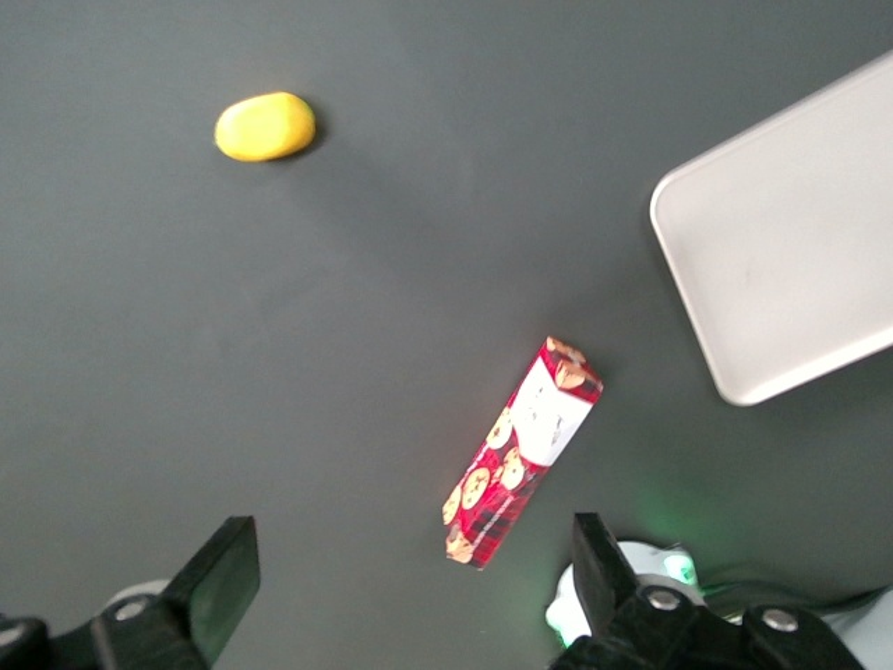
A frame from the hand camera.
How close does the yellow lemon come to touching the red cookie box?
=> 0.284 m
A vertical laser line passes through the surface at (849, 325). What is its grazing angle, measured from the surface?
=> 89 degrees
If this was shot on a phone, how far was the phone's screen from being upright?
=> 69 degrees
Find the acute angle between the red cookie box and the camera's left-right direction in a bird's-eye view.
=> 63 degrees
